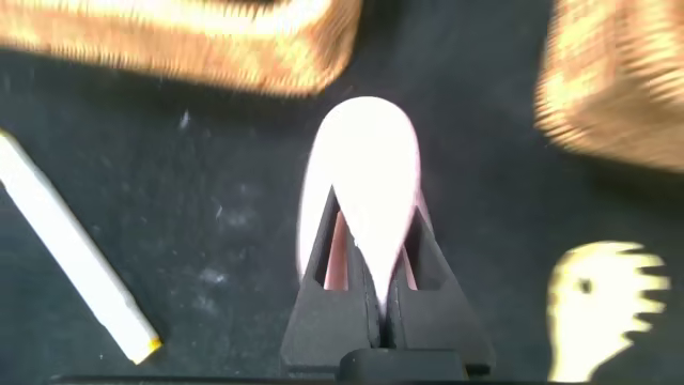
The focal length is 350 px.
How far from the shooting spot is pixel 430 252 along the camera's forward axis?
91mm

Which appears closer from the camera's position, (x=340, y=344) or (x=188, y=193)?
(x=340, y=344)

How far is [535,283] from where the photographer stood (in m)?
0.177

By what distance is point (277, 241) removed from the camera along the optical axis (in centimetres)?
19.0

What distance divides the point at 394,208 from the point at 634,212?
0.163 m

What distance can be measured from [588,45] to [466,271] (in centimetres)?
11.8

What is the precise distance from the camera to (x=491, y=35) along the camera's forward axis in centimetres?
18.9

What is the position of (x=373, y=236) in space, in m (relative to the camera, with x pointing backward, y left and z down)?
(-0.085, -0.008, 0.010)

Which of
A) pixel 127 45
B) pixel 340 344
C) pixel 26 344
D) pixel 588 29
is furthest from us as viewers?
pixel 26 344

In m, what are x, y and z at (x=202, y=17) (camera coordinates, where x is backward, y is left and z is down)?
(-0.133, 0.053, -0.069)

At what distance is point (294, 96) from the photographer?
19.6 centimetres

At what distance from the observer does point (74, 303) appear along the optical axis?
0.196 metres

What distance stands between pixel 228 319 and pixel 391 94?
5.98 inches

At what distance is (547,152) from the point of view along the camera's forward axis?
18.1 cm

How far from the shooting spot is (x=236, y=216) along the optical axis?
19.3 centimetres

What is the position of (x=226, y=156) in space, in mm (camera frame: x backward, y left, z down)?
(-196, 65, -22)

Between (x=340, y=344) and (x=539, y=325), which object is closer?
(x=340, y=344)

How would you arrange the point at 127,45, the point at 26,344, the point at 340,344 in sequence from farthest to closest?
the point at 26,344 > the point at 127,45 > the point at 340,344

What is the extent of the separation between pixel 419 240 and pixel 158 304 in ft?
0.537

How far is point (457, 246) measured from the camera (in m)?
0.182

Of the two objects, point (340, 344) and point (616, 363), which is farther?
point (616, 363)

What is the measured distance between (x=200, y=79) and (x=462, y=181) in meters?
0.159

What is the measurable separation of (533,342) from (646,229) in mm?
81
